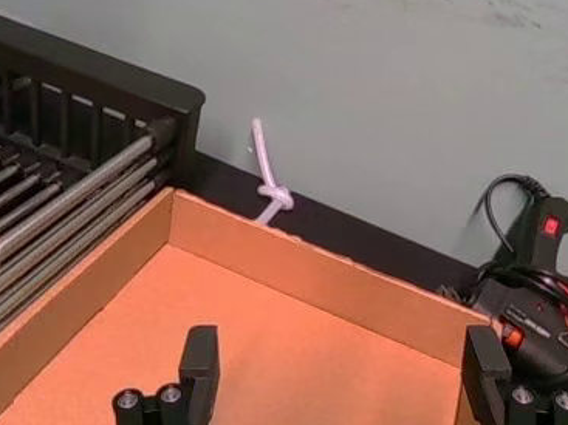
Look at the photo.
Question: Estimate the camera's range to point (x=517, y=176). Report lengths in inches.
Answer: Roughly 15.2 in from the viewpoint.

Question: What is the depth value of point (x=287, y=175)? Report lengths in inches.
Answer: Estimated at 18.0 in.

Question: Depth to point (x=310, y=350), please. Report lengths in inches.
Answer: Depth: 13.2 in.

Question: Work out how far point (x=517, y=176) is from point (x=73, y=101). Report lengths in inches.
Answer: 11.3 in

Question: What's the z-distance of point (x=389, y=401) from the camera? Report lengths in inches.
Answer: Somewhere near 12.5 in.

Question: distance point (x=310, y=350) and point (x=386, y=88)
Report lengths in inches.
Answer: Roughly 6.9 in in a straight line.

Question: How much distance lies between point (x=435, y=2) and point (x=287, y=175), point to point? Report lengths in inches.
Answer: It comes to 6.6 in.

